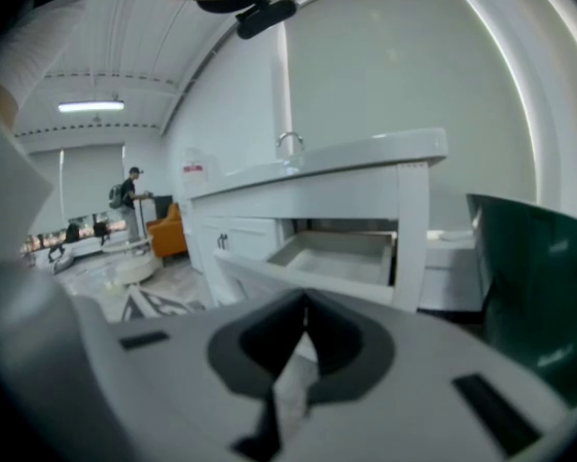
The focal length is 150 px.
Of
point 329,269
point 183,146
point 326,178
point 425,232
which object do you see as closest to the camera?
point 425,232

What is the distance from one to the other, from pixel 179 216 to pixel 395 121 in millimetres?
2515

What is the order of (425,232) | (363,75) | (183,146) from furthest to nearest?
(183,146), (363,75), (425,232)

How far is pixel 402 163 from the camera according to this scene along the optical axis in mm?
200

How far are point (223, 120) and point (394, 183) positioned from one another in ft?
5.339

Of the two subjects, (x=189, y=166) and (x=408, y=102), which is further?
(x=189, y=166)

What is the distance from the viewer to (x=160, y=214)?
2950 millimetres

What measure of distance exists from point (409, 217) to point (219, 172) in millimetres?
1630

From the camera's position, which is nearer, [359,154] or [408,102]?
[359,154]

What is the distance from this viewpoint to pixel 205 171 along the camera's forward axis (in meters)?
1.536

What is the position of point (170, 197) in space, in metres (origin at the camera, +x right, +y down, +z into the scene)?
(-2.724, -0.711, 3.093)

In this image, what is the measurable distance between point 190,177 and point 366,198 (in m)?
1.729

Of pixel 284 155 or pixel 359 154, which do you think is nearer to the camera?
pixel 359 154

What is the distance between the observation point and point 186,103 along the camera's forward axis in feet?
6.156

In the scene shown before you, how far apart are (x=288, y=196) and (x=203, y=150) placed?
184.9 centimetres

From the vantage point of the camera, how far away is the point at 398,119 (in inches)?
22.71

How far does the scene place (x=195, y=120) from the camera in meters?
1.671

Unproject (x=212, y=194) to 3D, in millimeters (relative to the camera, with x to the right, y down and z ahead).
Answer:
(-310, -140, 591)

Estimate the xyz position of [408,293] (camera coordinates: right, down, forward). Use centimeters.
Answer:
(22.6, 12.7, 24.0)

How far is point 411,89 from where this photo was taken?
0.467 m

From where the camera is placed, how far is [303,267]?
401 millimetres

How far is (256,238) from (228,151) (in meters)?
1.171

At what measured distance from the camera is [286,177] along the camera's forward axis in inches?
13.38
